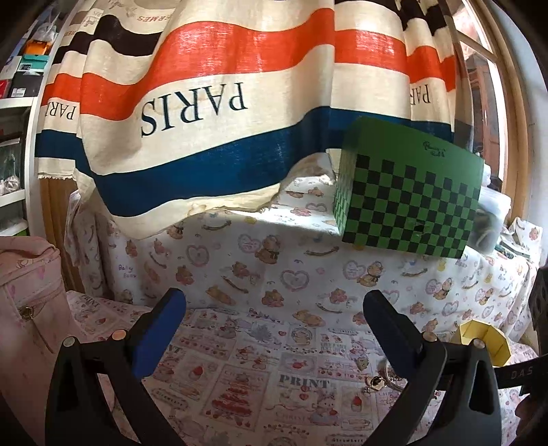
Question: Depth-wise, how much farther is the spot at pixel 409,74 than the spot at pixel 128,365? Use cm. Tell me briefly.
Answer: 17.5 centimetres farther.

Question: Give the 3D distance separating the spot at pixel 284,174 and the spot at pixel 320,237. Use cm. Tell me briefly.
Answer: Approximately 8.9 centimetres.

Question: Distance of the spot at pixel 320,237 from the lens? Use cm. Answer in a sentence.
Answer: The spot at pixel 320,237 sits about 23.8 centimetres away.

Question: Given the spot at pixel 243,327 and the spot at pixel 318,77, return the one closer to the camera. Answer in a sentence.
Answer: That's the spot at pixel 318,77.

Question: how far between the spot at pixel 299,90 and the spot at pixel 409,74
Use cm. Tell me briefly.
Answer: Just about 22.1 centimetres.

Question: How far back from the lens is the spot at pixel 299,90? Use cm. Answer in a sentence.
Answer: It's roughly 20.1 centimetres from the lens.

